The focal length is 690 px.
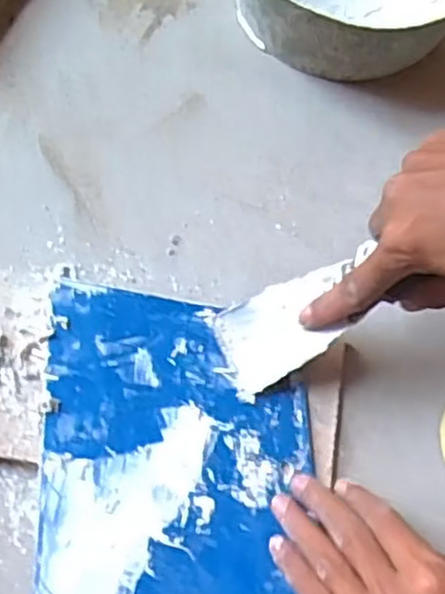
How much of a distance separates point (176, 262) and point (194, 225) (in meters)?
0.03

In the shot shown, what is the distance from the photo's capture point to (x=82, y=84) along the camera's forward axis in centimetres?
47.6

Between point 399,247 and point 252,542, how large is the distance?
0.578 ft

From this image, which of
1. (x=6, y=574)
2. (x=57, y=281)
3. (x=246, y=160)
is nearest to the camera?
(x=6, y=574)

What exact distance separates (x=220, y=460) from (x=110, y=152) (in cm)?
21.3

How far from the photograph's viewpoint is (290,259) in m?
0.45

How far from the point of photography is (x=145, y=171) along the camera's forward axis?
46.1 centimetres

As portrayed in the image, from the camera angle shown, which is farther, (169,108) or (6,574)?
(169,108)

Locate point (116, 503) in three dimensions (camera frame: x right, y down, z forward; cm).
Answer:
(-5.7, 10.9, 37.9)

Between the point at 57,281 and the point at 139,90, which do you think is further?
the point at 139,90

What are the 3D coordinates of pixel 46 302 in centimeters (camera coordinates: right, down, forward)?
(-10.4, 0.3, 41.0)

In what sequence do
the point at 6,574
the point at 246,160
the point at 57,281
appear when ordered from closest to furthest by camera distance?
the point at 6,574 < the point at 57,281 < the point at 246,160

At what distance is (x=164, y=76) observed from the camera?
48.3 centimetres

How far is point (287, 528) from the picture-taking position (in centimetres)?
37.4

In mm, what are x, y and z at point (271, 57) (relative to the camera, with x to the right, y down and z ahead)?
(36, -175, 497)

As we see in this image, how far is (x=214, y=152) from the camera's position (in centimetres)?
46.5

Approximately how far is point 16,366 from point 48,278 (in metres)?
0.06

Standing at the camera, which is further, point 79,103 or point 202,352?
point 79,103

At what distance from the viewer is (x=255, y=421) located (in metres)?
0.40

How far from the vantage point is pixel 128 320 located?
411 millimetres

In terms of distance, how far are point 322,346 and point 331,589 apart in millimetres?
118

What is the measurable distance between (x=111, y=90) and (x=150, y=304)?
16.6cm

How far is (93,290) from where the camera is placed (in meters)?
0.41
